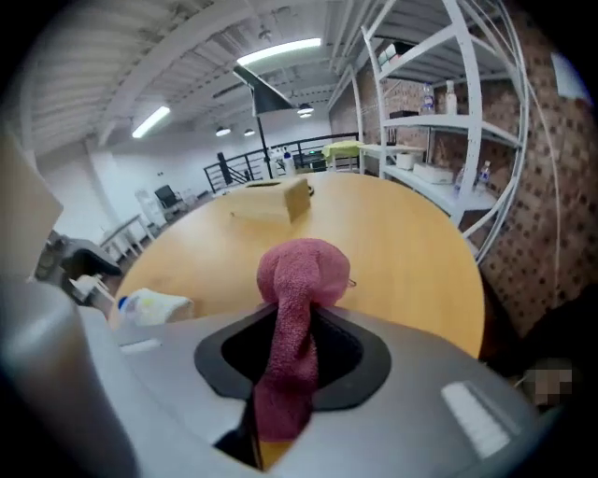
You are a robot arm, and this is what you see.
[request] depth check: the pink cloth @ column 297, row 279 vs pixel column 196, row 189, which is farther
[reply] pixel column 196, row 189
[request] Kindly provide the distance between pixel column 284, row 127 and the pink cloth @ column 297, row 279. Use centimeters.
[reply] about 581.0 centimeters
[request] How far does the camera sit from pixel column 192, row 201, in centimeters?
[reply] about 391.6 centimeters
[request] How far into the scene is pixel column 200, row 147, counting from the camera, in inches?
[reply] about 155.4 inches
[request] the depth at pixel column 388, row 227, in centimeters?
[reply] about 24.9 centimeters
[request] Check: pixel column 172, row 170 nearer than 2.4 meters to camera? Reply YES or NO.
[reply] NO
